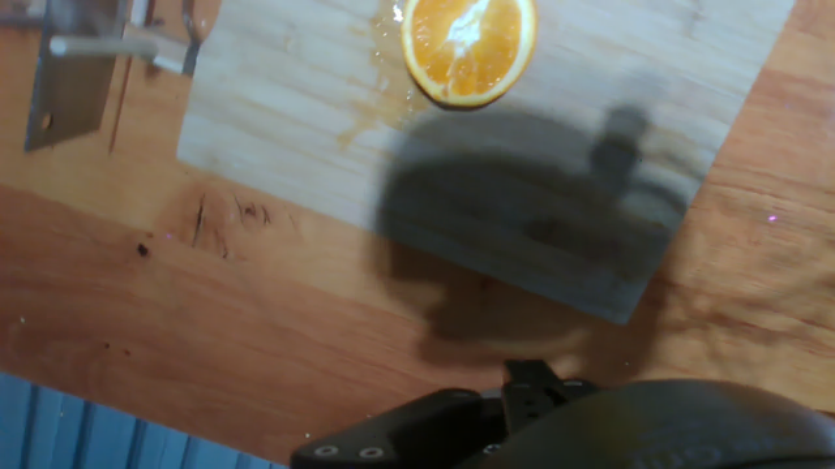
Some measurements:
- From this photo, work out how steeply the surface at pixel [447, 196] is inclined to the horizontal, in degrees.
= 2
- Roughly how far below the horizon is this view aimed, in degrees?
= 72
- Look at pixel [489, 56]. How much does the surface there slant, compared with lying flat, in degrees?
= 10
